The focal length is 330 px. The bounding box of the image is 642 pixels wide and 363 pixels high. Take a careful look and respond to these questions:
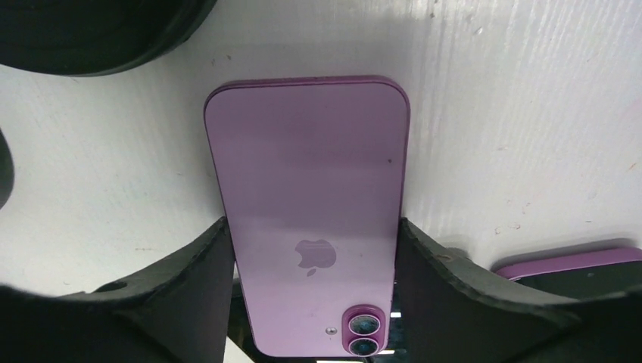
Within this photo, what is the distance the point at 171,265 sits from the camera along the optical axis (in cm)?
9.0

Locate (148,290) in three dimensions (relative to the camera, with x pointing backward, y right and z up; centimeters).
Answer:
(-7.3, -3.9, -2.4)

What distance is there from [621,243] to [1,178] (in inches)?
10.84

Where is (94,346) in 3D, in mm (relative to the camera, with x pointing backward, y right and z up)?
(-48, -34, -24)

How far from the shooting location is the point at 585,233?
155mm

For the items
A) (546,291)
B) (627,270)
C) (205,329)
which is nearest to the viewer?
(546,291)

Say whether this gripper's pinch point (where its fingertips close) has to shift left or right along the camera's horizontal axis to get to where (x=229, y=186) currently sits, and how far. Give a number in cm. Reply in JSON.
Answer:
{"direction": "left", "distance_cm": 3.4}

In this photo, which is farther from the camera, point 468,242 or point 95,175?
point 468,242

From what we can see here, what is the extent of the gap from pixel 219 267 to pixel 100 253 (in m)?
0.090

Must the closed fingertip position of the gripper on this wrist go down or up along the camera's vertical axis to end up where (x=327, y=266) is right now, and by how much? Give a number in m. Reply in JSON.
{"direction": "down", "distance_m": 0.019}

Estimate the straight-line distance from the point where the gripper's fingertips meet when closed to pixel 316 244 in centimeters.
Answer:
1.3

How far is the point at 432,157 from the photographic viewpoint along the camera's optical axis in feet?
0.428

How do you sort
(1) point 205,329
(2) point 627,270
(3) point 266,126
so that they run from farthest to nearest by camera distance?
(2) point 627,270 → (3) point 266,126 → (1) point 205,329

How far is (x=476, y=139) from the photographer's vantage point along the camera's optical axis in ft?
0.412

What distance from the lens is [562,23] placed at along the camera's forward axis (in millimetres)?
102

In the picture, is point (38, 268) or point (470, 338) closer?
point (470, 338)

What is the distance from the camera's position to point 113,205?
144mm

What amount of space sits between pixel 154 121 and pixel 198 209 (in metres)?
0.043

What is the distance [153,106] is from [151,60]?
0.054ft

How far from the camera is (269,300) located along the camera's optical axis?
156 millimetres

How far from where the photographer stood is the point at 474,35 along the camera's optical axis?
0.341 feet

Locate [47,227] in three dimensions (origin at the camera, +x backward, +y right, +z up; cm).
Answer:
(-15.2, -12.9, -2.0)

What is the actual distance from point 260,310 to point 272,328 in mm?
15

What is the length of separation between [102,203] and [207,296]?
82mm

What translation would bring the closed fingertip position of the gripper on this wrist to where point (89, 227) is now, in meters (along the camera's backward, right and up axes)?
(-0.003, -0.107, -0.002)

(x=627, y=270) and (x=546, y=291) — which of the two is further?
(x=627, y=270)

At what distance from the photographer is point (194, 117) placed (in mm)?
120
